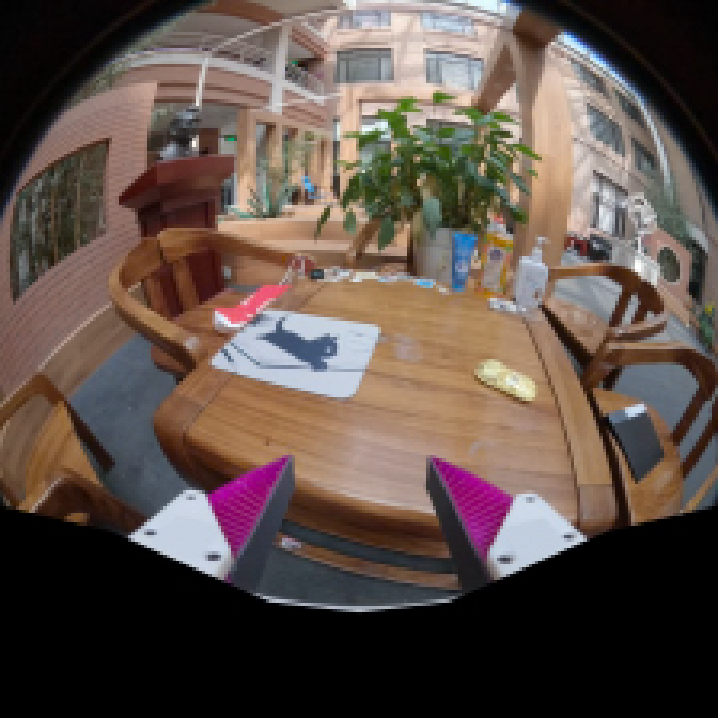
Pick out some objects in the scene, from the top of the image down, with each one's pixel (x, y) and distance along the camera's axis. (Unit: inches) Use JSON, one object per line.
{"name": "green potted plant", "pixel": [427, 181], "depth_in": 36.3}
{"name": "wooden podium", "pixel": [168, 193], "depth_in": 40.7}
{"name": "orange bottle", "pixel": [498, 242], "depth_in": 23.8}
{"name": "blue tube", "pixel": [463, 245], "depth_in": 25.7}
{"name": "wooden chair", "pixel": [354, 254], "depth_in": 42.2}
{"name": "wooden chair", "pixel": [177, 267], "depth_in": 36.1}
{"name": "white pump bottle", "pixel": [530, 274], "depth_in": 24.4}
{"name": "red and white cloth", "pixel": [225, 318], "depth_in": 30.8}
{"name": "white cat placemat", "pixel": [325, 357], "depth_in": 17.9}

